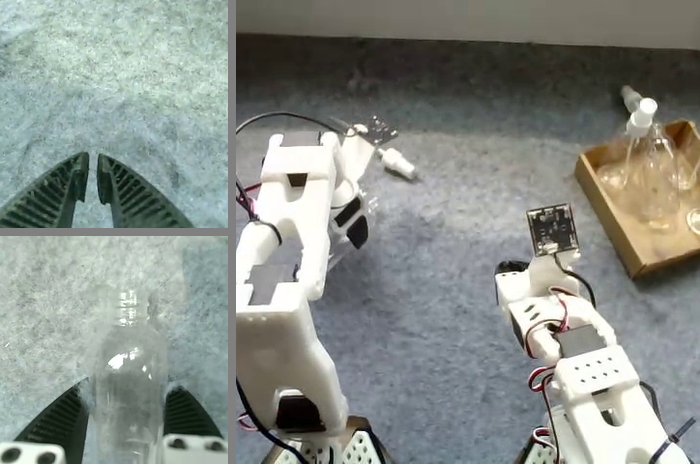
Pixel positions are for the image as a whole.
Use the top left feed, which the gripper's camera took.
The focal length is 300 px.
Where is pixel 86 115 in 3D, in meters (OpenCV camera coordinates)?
(-0.017, 0.001, 0.179)

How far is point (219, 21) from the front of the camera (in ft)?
0.638

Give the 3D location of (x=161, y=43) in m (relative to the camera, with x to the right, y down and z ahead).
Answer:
(0.031, -0.046, 0.192)

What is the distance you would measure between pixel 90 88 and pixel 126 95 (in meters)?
0.023

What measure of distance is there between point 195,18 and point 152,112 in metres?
0.073

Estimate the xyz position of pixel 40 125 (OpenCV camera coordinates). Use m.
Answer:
(-0.044, 0.007, 0.179)

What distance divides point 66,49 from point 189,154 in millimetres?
103

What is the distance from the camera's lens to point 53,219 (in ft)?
0.290

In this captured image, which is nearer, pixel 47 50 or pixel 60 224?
pixel 60 224

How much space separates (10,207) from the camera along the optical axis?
0.296ft

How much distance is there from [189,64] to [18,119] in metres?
0.110

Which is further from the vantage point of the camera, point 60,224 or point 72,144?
point 72,144

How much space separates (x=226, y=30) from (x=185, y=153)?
8.7 centimetres

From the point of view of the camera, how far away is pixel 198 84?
7.09 inches

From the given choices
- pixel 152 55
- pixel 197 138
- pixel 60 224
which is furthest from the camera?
pixel 152 55

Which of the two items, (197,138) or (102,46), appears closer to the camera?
(197,138)

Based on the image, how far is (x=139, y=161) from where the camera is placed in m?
0.167

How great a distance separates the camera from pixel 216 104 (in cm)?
17.5

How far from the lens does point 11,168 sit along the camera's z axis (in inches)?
6.73

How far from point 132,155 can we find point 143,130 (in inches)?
0.65

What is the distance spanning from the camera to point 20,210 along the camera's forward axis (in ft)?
0.297

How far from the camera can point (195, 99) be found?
0.177 meters

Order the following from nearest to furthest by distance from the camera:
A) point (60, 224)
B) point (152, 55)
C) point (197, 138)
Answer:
point (60, 224) < point (197, 138) < point (152, 55)
